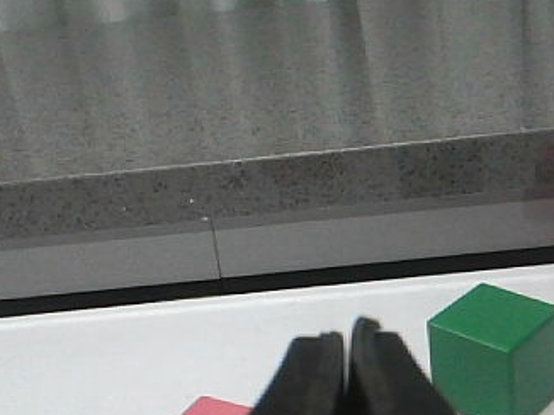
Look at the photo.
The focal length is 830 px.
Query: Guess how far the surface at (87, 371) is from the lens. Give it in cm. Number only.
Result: 52
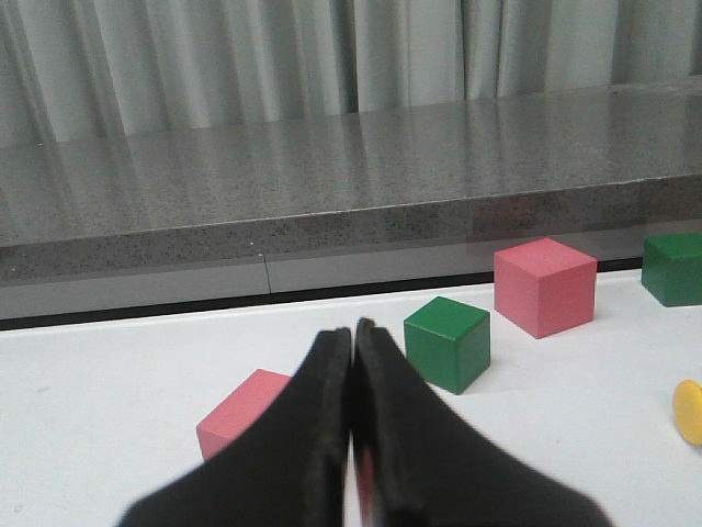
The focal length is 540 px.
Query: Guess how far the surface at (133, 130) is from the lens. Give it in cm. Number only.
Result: 114
